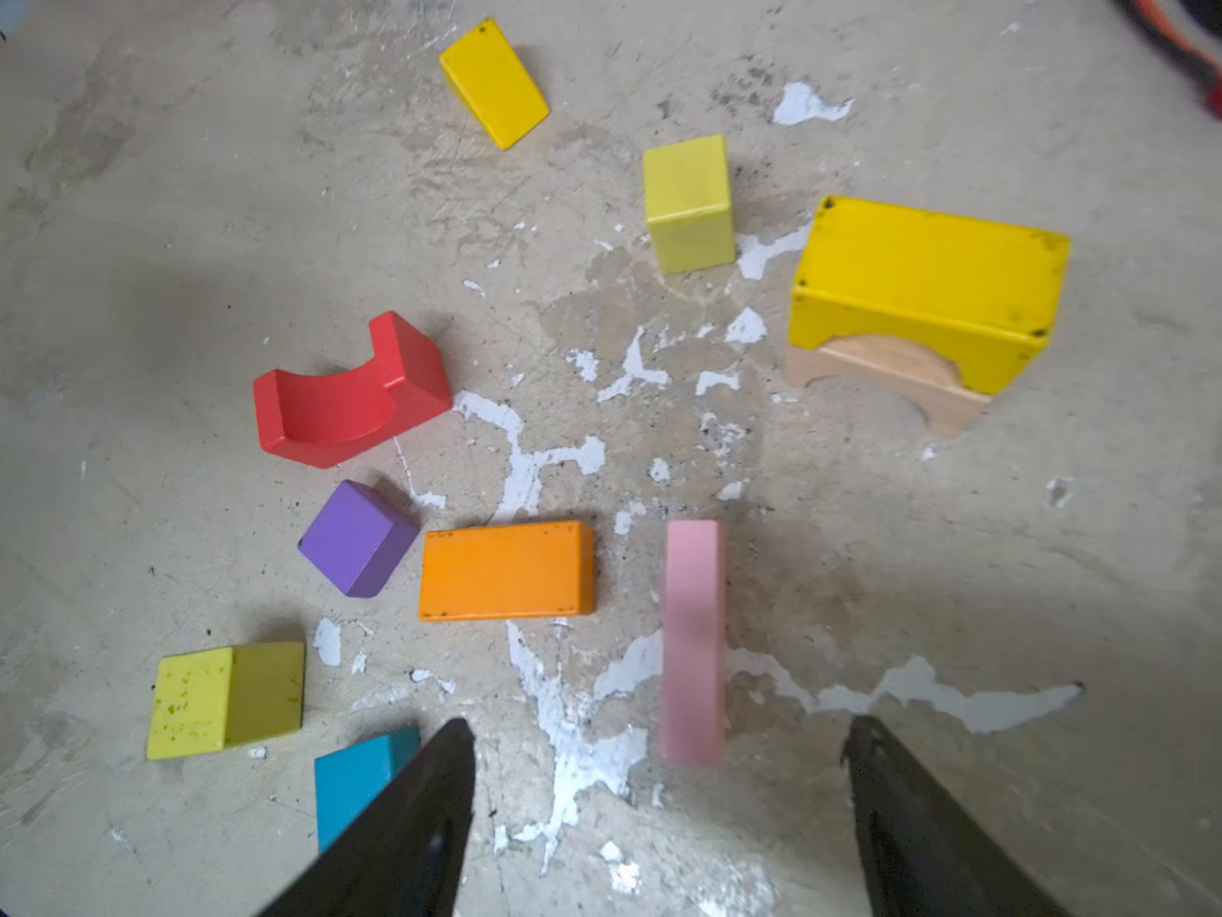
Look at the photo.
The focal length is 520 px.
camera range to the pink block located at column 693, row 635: 14.2 cm
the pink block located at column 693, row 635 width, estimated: 1.7 cm
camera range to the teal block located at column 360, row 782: 16.4 cm
